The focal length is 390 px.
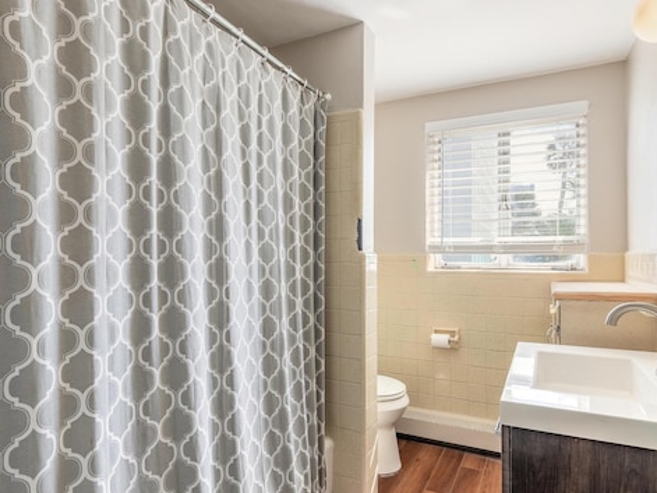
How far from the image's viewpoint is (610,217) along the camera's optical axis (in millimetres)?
2121

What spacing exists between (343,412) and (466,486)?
2.72ft

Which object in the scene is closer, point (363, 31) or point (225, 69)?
point (225, 69)

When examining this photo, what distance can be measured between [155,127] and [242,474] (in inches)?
41.4

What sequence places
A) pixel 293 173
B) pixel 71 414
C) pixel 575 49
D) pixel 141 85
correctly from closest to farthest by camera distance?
pixel 71 414
pixel 141 85
pixel 293 173
pixel 575 49

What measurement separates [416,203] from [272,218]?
141cm

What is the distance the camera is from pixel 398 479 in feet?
6.74

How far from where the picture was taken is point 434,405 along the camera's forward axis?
2.47m

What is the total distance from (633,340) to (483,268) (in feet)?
3.09

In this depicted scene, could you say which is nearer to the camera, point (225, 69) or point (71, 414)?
point (71, 414)

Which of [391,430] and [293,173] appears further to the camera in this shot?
[391,430]

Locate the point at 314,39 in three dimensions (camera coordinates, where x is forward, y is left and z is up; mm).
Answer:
(1913, 64, 989)

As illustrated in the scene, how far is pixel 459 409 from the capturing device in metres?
2.39

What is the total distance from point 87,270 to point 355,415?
1.28 metres

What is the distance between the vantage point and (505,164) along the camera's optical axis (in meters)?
2.37

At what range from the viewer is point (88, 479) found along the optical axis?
0.84 m

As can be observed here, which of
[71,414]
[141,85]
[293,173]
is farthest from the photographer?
[293,173]

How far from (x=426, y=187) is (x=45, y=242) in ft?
7.17

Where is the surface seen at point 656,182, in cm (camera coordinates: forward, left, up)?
(151, -128, 25)

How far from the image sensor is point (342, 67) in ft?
6.00

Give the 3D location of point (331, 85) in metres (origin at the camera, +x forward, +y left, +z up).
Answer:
(1.84, -0.02, 0.74)

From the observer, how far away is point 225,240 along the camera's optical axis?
1.22 meters

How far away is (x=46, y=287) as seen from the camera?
0.79m
